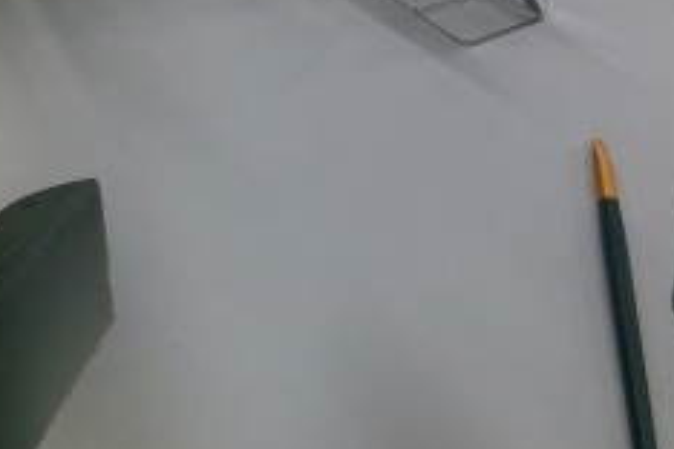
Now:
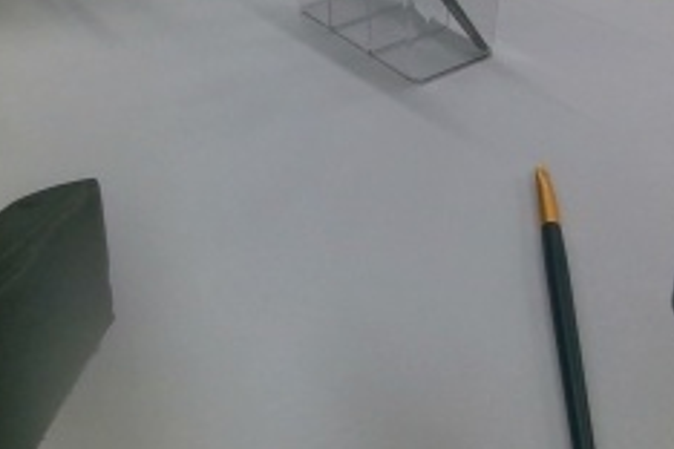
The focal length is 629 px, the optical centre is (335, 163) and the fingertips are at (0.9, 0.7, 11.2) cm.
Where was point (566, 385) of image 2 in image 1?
[624, 374]
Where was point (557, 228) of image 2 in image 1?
[615, 205]
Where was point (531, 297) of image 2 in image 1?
[586, 277]
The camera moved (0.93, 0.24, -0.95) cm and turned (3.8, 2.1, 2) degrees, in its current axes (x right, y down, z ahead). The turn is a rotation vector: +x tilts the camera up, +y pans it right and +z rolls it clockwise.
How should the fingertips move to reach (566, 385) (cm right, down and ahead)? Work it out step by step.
Same point in image 1: (624, 374)
Lens distortion: small
Without the rotation = (624, 374) rotated by (-3.8, -2.1, -2) degrees = (611, 408)
Disparity in x = 611 − 566 = 45 px
Pixels from centre = 611 − 335 = 276 px
Depth = (focal length × move right − pixels from centre × move ahead) / disparity = (629 × 0.93 − 276 × (-0.95)) / 45 = (584.97 − (-262.2)) / 45 = 847.17 / 45 = 18.8 cm
Right of the camera = (x − centre x) × depth / focal length = (566 − 335) × 18.8 / 629 = 6.9 cm
Down from the camera = (y − centre y) × depth / focal length = (385 − 163) × 18.8 / 629 = 6.6 cm
From the fingertips = (right, down, depth) − fingertips = (6.9, 6.6, 18.8) − (0.9, 0.7, 11.2) = (6.0, 5.9, 7.6) cm
Between the fingers? no
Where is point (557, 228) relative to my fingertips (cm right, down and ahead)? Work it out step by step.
Same point in image 1: (615, 205)
Lens distortion: small
Without the rotation = (615, 205) rotated by (-3.8, -2.1, -2) degrees = (591, 237)
Disparity in x = 591 − 557 = 34 px
Pixels from centre = 591 − 335 = 256 px
Depth = (focal length × move right − pixels from centre × move ahead) / disparity = (629 × 0.93 − 256 × (-0.95)) / 34 = (584.97 − (-243.2)) / 34 = 828.17 / 34 = 24.4 cm
Right of the camera = (x − centre x) × depth / focal length = (557 − 335) × 24.4 / 629 = 8.6 cm
Down from the camera = (y − centre y) × depth / focal length = (228 − 163) × 24.4 / 629 = 2.5 cm
From the fingertips = (right, down, depth) − fingertips = (8.6, 2.5, 24.4) − (0.9, 0.7, 11.2) = (7.7, 1.8, 13.2) cm
Between the fingers? no
